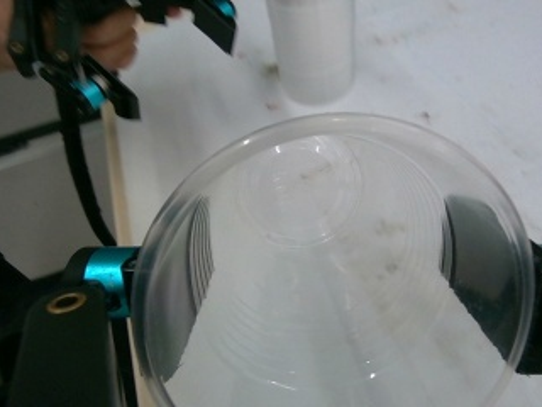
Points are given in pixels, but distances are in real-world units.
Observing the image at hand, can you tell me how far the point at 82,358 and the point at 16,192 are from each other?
1.467 metres

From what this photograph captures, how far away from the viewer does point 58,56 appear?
0.677 feet

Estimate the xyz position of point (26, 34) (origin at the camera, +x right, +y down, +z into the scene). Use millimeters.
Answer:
(-132, -91, 203)

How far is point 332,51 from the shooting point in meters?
0.299

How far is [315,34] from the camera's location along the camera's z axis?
0.933 ft

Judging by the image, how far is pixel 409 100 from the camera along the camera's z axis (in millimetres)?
318

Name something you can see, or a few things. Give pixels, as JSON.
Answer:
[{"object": "single clear plastic cup", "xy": [327, 262]}]

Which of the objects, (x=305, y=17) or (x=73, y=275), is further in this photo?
(x=305, y=17)

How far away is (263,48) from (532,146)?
27.7cm

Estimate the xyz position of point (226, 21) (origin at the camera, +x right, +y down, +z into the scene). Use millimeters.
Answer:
(-31, -126, 255)

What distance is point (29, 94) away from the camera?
152.3cm

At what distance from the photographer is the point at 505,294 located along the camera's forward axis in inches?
3.19

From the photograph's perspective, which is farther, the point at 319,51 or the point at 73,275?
the point at 319,51

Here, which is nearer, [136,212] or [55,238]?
[136,212]

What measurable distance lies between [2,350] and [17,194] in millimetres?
1436

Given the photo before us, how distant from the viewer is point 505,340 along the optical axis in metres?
0.080

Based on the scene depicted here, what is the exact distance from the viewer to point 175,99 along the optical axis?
37.6 centimetres

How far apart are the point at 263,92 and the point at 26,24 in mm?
199
